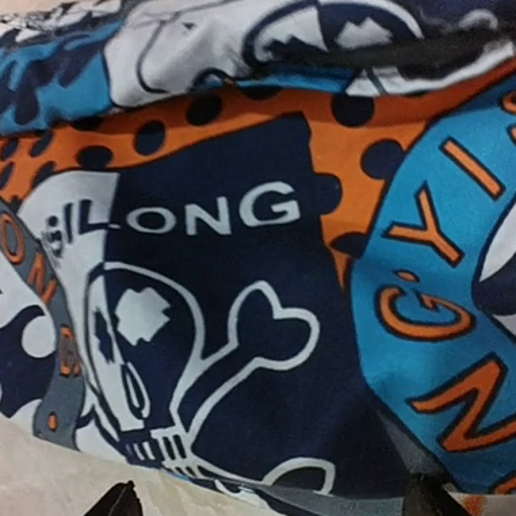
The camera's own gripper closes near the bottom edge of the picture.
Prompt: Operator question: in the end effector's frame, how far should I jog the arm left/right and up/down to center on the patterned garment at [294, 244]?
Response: right by 0.2 inches, up by 1.7 inches

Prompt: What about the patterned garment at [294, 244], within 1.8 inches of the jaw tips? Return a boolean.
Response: false

